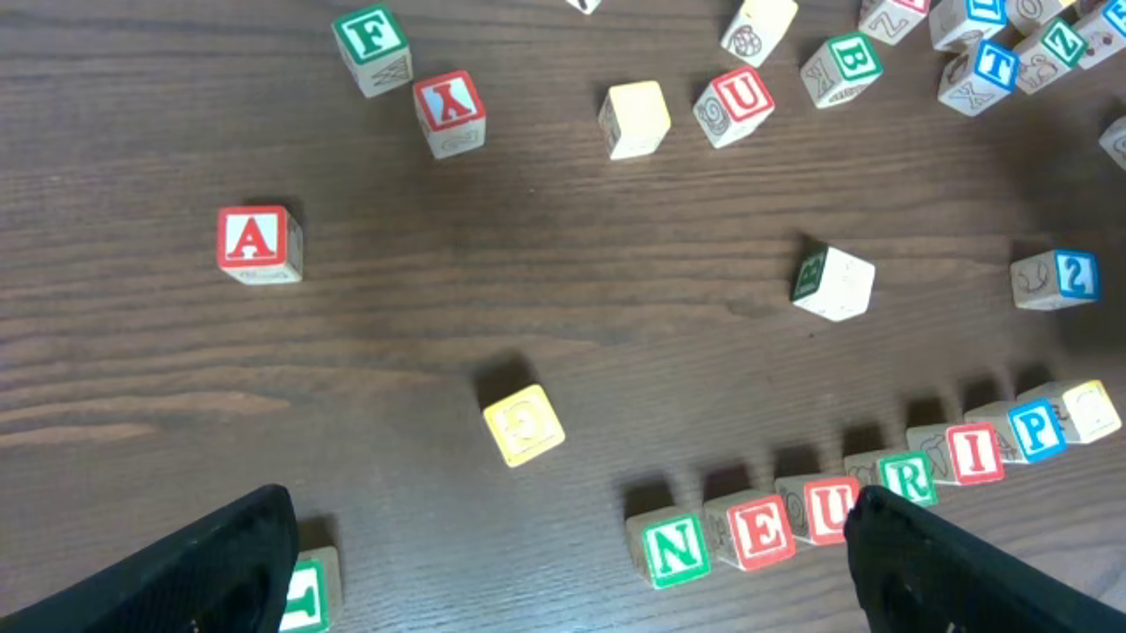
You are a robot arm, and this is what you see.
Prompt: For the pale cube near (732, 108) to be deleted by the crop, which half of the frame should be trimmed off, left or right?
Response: right

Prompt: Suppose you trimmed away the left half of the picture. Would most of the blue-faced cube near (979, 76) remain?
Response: yes

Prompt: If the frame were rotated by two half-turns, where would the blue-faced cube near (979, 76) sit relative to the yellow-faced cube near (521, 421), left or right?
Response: right

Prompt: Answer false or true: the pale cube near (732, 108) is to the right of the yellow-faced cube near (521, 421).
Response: true

